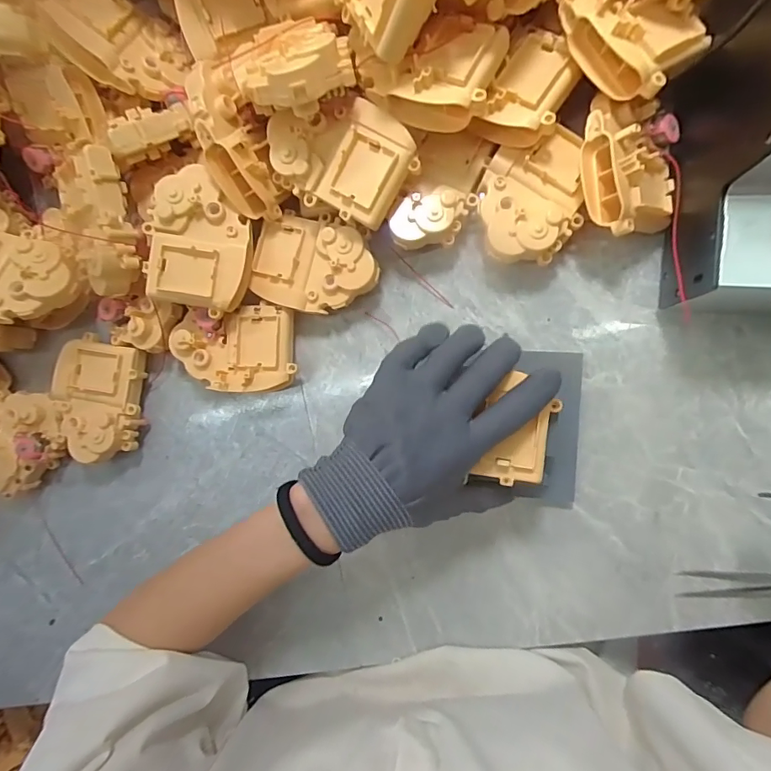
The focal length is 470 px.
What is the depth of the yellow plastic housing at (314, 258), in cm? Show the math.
Opposite edges: (251, 270), (379, 270)
Physical size: about 9.9 cm
Apparent size = 379 - 251 = 128 px
Distance = focal length * physical size / apparent size = 470 * 9.9 / 128 = 36.4 cm
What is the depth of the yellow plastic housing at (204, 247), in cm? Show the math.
Opposite edges: (198, 163), (198, 307)
Physical size: about 10.6 cm
Apparent size = 307 - 163 = 144 px
Distance = focal length * physical size / apparent size = 470 * 10.6 / 144 = 34.6 cm
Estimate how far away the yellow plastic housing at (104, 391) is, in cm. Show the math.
Opposite edges: (91, 334), (91, 463)
Physical size: about 10.9 cm
Apparent size = 463 - 334 = 129 px
Distance = focal length * physical size / apparent size = 470 * 10.9 / 129 = 39.7 cm
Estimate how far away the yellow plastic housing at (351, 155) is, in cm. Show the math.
Opposite edges: (269, 161), (417, 161)
Physical size: about 10.2 cm
Apparent size = 417 - 269 = 148 px
Distance = focal length * physical size / apparent size = 470 * 10.2 / 148 = 32.4 cm
